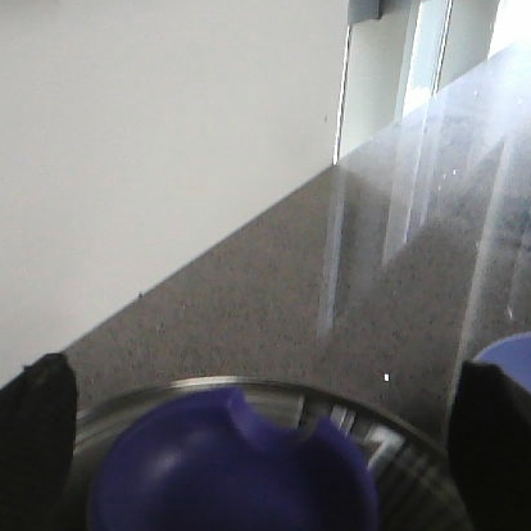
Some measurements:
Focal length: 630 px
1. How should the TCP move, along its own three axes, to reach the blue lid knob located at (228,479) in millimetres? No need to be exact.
11 millimeters to the left, 67 millimeters down, 54 millimeters forward.
